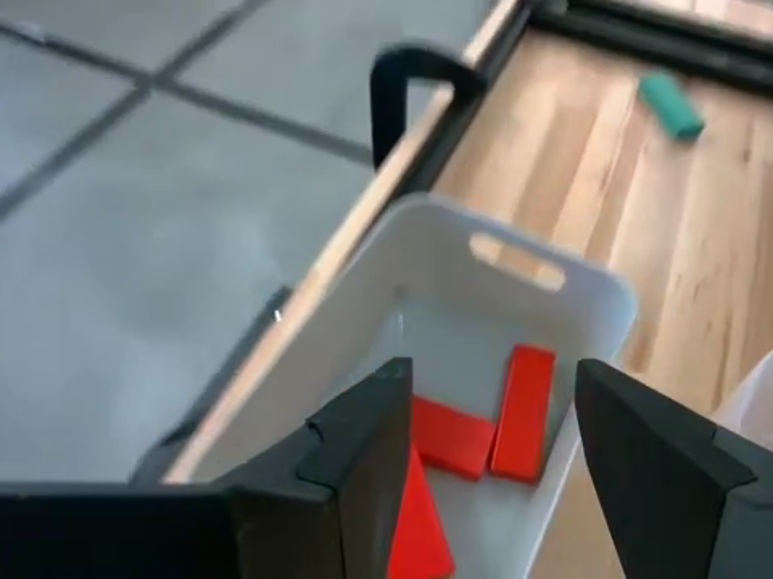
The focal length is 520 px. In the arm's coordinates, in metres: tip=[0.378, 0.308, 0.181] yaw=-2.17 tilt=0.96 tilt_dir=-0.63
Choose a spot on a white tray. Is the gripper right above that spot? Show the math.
White tray: pixel (438, 306)
Where the gripper would land: (463, 543)
Error right in the image ≈ -0.015 m
Error up in the image ≈ 0.139 m
Image right, in the arm's axes = (cos(yaw), sin(yaw)) = (cos(-2.17), sin(-2.17)) = (-0.564, -0.826)
Image up, in the arm's axes = (-sin(yaw), cos(yaw)) = (0.826, -0.564)
Move = error right * image right + error up * image up = -0.015 * (-0.564, -0.826) + 0.139 * (0.826, -0.564) = (0.123, -0.066) m
New position = tip + move = (0.378, 0.308) + (0.123, -0.066) = (0.501, 0.242) m
Length of the move = sqrt(0.123^2 + (-0.066)^2) = 0.140 m
Lined up (within 0.02 m)? 0.140 >= 0.02, so no
